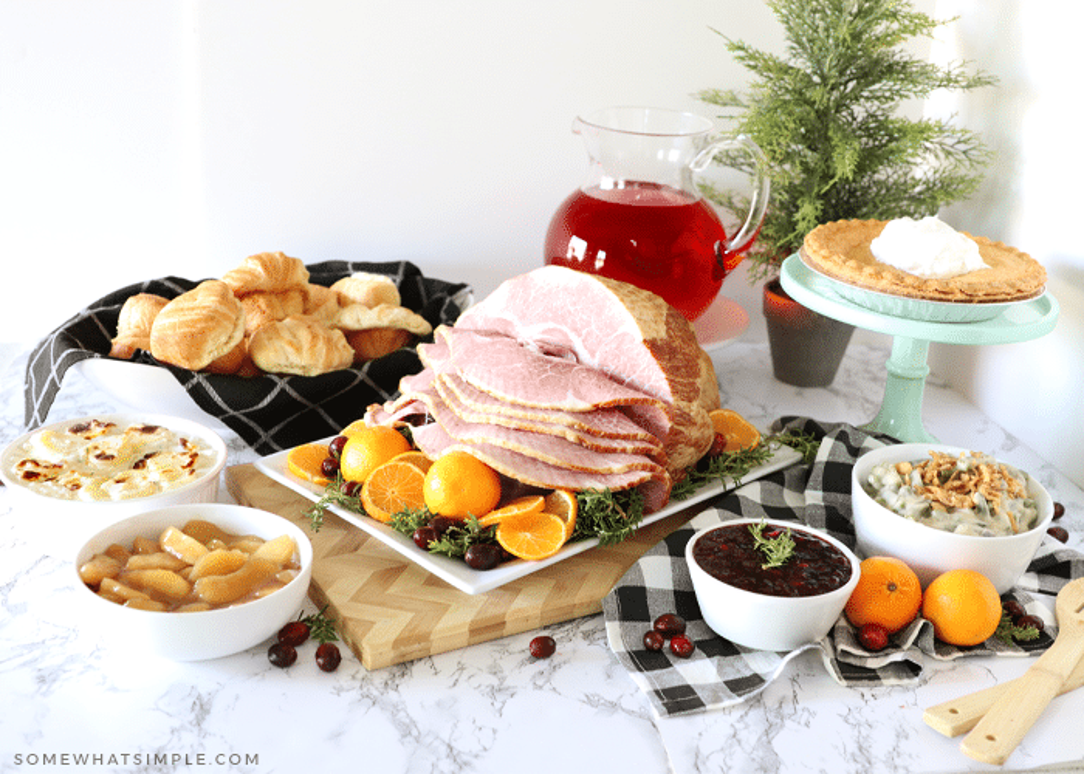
> So which is larger, the white rectangular platter located at (507, 568) or else the mint green cake stand located at (912, 342)?
white rectangular platter
> Using depth, how far is the mint green cake stand located at (912, 342) from the basket of rolls located at (260, 342)? (Unit: m) Digits only.
0.60
> Who is nearer to the camera, the white rectangular platter located at (507, 568) or the mint green cake stand located at (912, 342)?
white rectangular platter
> Work out which of the basket of rolls located at (260, 342) and the plaid napkin located at (840, 646) is closer to the camera.
plaid napkin
> how long the basket of rolls located at (260, 342) is? (Unit: m) Digits only.
0.39
